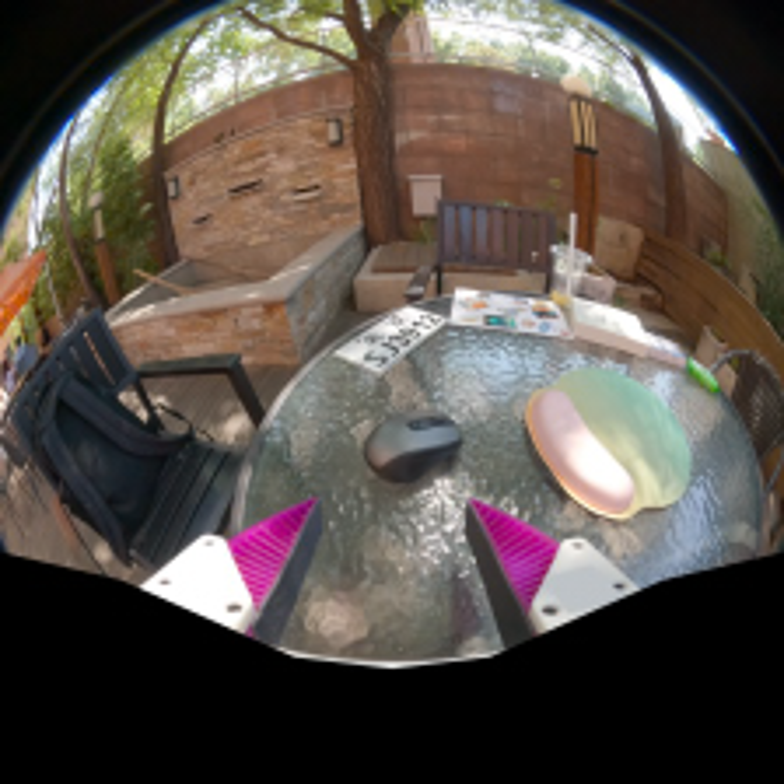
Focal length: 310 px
The dark grey computer mouse measures 8 centimetres across.
Between the dark grey computer mouse and the license plate, the one that comes first in depth is the dark grey computer mouse.
